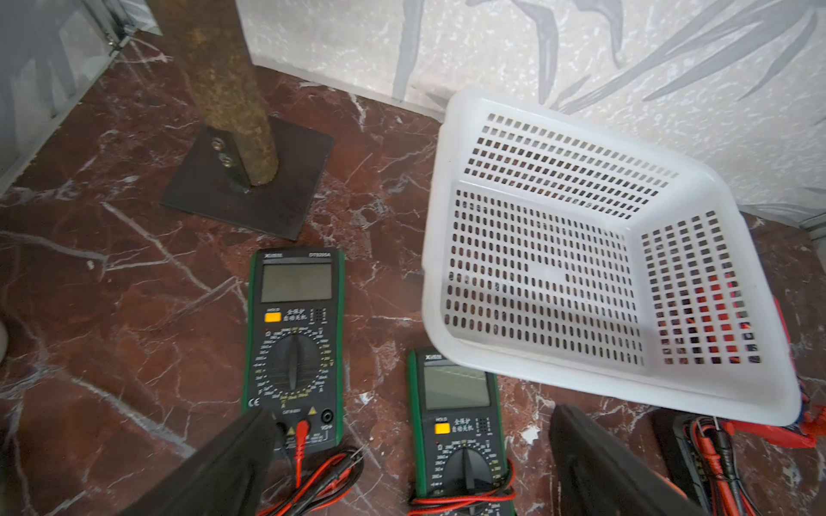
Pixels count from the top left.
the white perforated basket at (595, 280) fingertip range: 0.366 m
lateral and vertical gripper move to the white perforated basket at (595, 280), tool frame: Right by 0.238 m / down by 0.107 m
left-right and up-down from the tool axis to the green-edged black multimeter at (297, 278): Left by 0.109 m / down by 0.055 m
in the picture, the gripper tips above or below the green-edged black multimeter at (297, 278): Below
